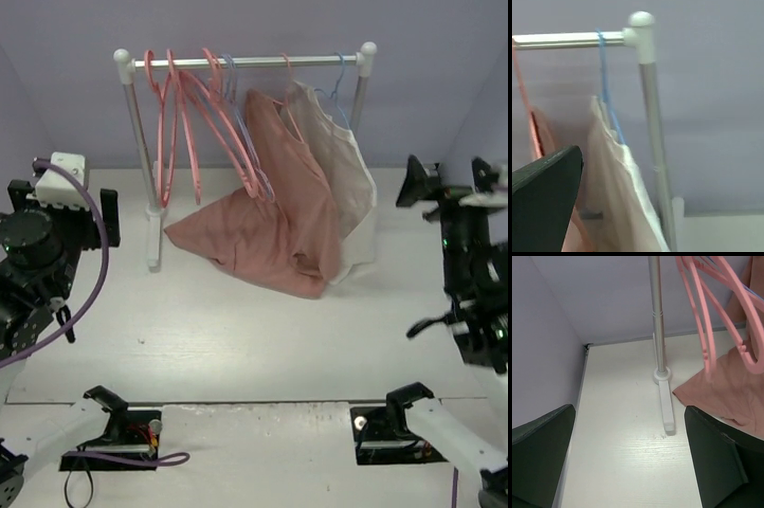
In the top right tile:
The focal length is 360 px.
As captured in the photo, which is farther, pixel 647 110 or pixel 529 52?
pixel 529 52

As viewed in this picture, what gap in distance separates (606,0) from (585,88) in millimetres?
177

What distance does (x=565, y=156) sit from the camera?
5.66 inches

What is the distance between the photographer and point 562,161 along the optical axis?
14.0 cm

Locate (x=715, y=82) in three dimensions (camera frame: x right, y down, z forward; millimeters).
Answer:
(145, -82, 665)

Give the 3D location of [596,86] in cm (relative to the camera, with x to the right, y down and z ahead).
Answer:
(-7.8, -7.6, 69.8)

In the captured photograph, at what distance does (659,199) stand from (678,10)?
31.2 cm

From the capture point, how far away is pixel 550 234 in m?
0.129

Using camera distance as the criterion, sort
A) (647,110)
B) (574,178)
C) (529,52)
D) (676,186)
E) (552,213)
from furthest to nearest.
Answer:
(676,186), (529,52), (647,110), (574,178), (552,213)

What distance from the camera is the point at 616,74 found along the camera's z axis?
679 mm

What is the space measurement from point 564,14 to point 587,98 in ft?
0.541

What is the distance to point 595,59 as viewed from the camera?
66.8 cm

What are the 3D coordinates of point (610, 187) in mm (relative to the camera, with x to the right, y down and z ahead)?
(-48, 108, 658)

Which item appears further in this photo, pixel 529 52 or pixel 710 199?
pixel 710 199

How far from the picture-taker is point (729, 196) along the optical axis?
0.805m

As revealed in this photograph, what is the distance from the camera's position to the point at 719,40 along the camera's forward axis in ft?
2.033

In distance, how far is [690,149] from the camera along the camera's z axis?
750mm

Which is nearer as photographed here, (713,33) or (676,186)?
(713,33)

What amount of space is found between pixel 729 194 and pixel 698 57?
33.4 centimetres

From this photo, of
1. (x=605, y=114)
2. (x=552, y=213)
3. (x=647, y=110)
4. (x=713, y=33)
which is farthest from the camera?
(x=713, y=33)

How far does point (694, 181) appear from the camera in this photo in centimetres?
79.3

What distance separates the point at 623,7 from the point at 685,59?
0.140 meters

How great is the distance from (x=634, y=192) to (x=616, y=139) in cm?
12.4
